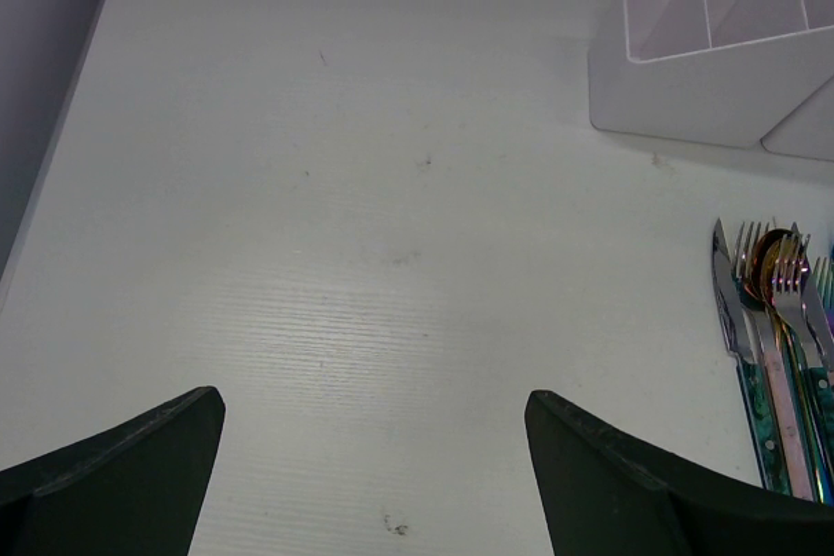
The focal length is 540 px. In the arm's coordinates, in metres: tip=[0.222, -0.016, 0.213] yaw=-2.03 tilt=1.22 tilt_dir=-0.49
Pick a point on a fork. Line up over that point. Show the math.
Fork: pixel (792, 267)
Spot straight below the gripper: (362, 473)
Error right in the picture ≈ 0.308 m
Error up in the picture ≈ 0.146 m
Picture right, in the arm's axes = (cos(yaw), sin(yaw)) = (cos(-2.03), sin(-2.03)) = (-0.443, -0.896)
Picture up, in the arm's axes = (-sin(yaw), cos(yaw)) = (0.896, -0.443)
Move = error right × picture right + error up × picture up = 0.308 × (-0.443, -0.896) + 0.146 × (0.896, -0.443) = (-0.006, -0.341) m
Goal = tip + move = (0.222, -0.016) + (-0.006, -0.341) = (0.216, -0.357) m
Length of the move = √((-0.006)² + (-0.341)²) = 0.341 m
Lined up before the move (within 0.02 m)? 0.341 ≥ 0.02, so no
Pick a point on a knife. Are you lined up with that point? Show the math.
Knife: pixel (752, 375)
Spot straight below the gripper: (362, 473)
Error right in the picture ≈ 0.271 m
Error up in the picture ≈ 0.068 m
Picture right, in the arm's axes = (cos(yaw), sin(yaw)) = (cos(-2.03), sin(-2.03)) = (-0.443, -0.896)
Picture up, in the arm's axes = (-sin(yaw), cos(yaw)) = (0.896, -0.443)
Move = error right × picture right + error up × picture up = 0.271 × (-0.443, -0.896) + 0.068 × (0.896, -0.443) = (-0.059, -0.273) m
Goal = tip + move = (0.222, -0.016) + (-0.059, -0.273) = (0.163, -0.289) m
Length of the move = √((-0.059)² + (-0.273)²) = 0.279 m
Lined up (within 0.02 m)? 0.279 ≥ 0.02, so no
